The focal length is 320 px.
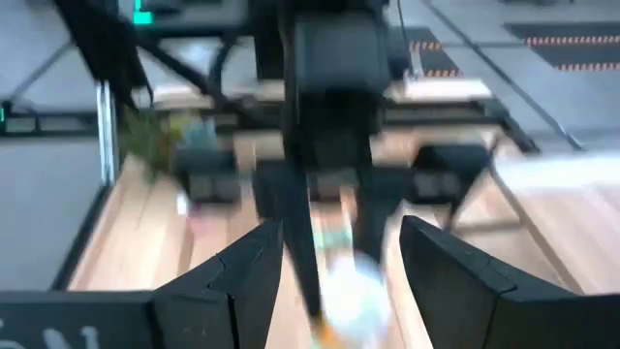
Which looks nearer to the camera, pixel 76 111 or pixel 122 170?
pixel 122 170

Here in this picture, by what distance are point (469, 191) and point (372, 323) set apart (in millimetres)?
132

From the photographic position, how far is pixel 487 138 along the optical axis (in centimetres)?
61.6

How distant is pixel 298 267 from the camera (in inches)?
5.92

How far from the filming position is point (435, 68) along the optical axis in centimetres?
248.7

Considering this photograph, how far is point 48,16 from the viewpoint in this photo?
2802mm

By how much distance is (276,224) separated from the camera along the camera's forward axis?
97 millimetres

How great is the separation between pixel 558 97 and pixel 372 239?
282.9cm

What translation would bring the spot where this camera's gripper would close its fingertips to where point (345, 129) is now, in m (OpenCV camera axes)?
(0.007, -0.046, 0.072)

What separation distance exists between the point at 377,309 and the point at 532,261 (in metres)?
0.428

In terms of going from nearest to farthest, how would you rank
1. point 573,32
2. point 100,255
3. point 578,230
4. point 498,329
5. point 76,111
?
point 498,329 < point 578,230 < point 100,255 < point 76,111 < point 573,32

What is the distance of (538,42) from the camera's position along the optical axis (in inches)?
114.16

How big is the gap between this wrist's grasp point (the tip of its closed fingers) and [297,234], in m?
0.052

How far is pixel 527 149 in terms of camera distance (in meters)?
0.594

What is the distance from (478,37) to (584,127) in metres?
1.360

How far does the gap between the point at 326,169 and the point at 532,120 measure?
7.865ft

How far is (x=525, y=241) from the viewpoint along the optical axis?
45.2cm

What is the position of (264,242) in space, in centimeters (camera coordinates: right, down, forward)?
(-1.3, 1.7, 8.3)

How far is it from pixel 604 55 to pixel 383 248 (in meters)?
3.773

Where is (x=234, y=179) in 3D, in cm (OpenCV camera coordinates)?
(-4.8, 0.2, 19.2)

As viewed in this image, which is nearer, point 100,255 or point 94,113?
point 100,255

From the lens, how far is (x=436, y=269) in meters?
0.081

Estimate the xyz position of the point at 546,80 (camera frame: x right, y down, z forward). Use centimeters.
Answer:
(182.7, -75.4, 243.4)

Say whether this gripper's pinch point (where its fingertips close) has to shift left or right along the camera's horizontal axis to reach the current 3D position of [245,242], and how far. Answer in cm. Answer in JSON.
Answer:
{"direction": "left", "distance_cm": 2.8}

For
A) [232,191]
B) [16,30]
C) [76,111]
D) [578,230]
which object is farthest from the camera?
[16,30]

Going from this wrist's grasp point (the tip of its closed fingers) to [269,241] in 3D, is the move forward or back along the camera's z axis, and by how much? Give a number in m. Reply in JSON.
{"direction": "back", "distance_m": 0.023}

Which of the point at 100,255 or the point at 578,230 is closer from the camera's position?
the point at 578,230
